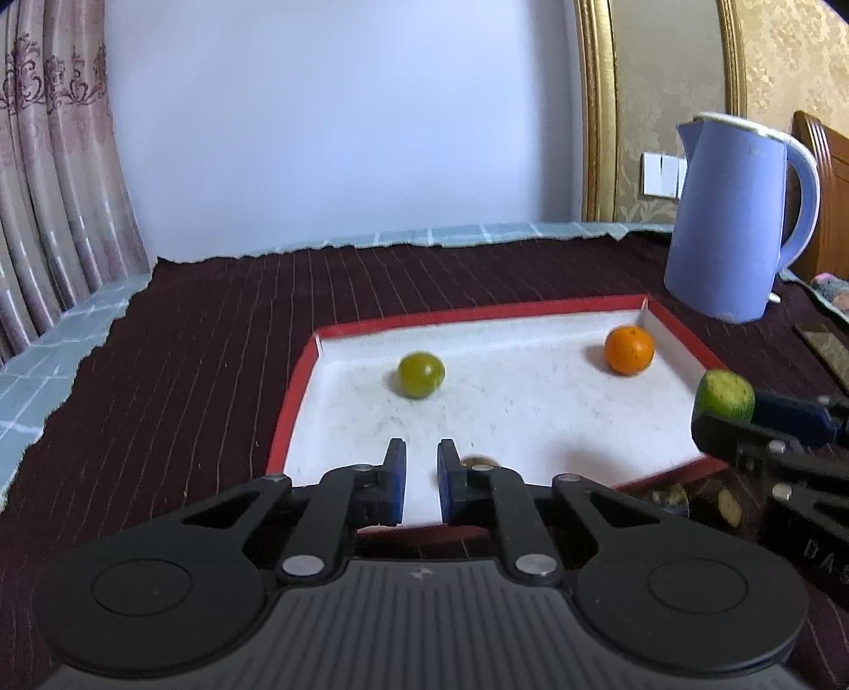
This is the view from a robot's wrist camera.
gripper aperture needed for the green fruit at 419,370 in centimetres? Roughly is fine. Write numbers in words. three centimetres
